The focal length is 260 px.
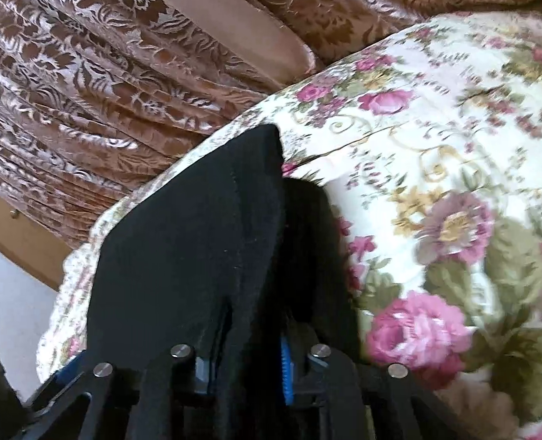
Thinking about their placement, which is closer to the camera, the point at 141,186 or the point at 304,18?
the point at 304,18

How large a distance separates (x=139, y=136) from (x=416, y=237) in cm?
61.1

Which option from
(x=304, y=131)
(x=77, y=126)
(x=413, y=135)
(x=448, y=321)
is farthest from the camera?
(x=77, y=126)

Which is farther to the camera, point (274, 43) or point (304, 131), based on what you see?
point (274, 43)

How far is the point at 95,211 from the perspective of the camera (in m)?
0.741

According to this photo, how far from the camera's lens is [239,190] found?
0.146 meters

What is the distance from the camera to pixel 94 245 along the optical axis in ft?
2.311

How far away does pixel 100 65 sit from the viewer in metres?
0.375

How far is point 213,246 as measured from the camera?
5.54 inches

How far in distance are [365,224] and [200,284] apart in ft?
0.386

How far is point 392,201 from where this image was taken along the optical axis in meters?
0.170

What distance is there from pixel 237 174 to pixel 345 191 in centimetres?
9.6

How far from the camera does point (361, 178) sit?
0.658 ft

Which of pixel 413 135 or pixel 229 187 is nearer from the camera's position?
pixel 229 187

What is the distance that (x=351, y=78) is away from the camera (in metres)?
0.308

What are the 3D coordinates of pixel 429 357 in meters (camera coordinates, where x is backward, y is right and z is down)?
(-0.092, 0.077, 0.064)

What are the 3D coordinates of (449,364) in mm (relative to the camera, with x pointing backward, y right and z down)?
(-83, 85, 65)

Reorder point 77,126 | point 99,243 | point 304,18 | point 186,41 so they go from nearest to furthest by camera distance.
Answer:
point 304,18, point 186,41, point 77,126, point 99,243

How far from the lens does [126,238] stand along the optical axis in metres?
0.222

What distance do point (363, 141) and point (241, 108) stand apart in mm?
345

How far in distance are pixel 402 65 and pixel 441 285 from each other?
298mm

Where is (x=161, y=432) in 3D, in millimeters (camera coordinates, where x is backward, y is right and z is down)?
(-40, -25, 50)

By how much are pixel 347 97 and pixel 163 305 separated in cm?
30.9
